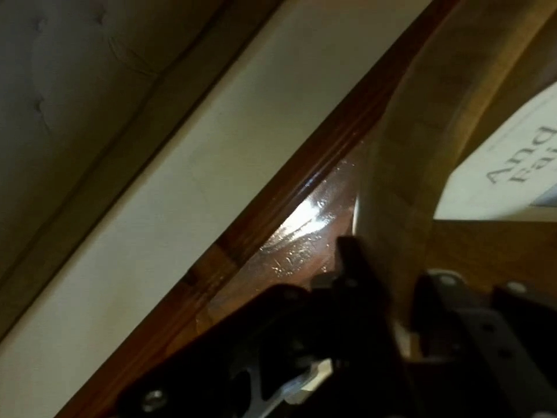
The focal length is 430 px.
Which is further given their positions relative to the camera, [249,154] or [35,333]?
[35,333]

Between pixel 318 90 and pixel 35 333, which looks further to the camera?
pixel 35 333

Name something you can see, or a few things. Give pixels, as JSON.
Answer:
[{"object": "book", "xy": [537, 168]}]

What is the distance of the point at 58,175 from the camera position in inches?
25.30

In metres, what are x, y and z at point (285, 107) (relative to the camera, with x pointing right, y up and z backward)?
(0.010, 0.136, -0.571)

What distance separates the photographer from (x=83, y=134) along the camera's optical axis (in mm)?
624

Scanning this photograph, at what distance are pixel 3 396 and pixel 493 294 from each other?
2.787 feet

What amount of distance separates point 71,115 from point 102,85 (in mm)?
64

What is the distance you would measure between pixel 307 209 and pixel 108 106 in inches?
15.13

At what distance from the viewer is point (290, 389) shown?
11.7 cm

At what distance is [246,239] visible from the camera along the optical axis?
0.397 m

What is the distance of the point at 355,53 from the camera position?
53.9 cm

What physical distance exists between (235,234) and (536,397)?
0.342 meters

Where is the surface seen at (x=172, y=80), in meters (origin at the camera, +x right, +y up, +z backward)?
(-0.158, 0.191, -0.641)

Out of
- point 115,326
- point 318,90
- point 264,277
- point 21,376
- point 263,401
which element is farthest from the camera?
point 21,376

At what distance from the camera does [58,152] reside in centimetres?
62.5

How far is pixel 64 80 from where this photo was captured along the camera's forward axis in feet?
2.024

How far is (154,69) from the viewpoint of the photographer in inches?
24.21
